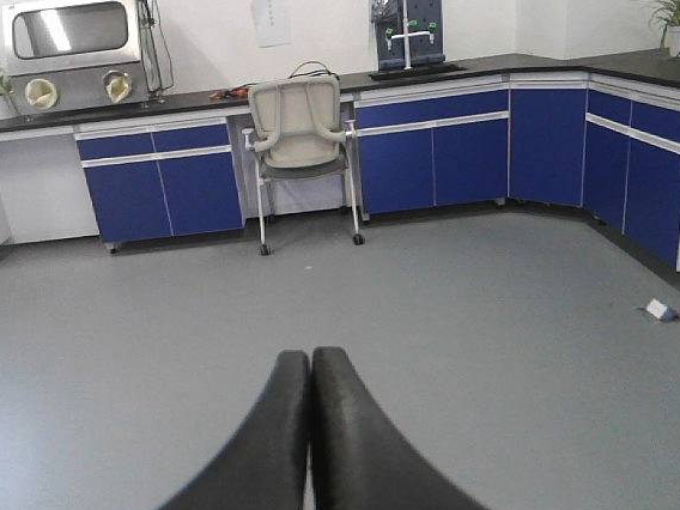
Of the two, pixel (x=380, y=48) and pixel (x=307, y=121), the farther is pixel (x=380, y=48).
Of the two, pixel (x=315, y=140) and pixel (x=445, y=389), the farther is pixel (x=315, y=140).
Of the two, pixel (x=79, y=467) and pixel (x=265, y=247), the farther is pixel (x=265, y=247).
Pixel (x=600, y=334) is at a depth of 6.6 ft.
The actual distance between pixel (x=445, y=389) and pixel (x=315, y=140) is close to 4.7 ft.
Pixel (x=600, y=334) and pixel (x=79, y=467) are 5.4 ft apart.
